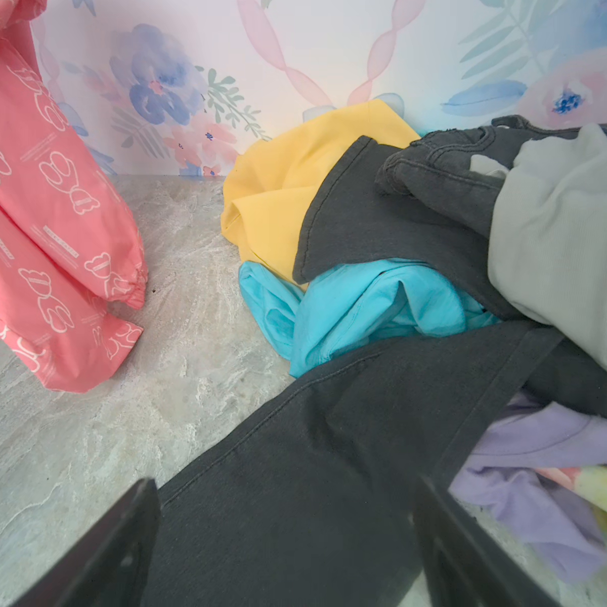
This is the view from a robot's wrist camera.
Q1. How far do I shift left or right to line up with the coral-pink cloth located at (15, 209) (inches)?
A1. left by 10.2 inches

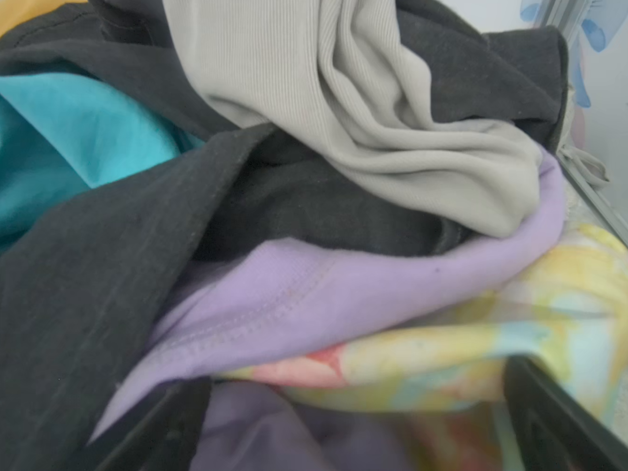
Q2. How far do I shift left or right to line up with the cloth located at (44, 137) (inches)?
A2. left by 4.9 inches

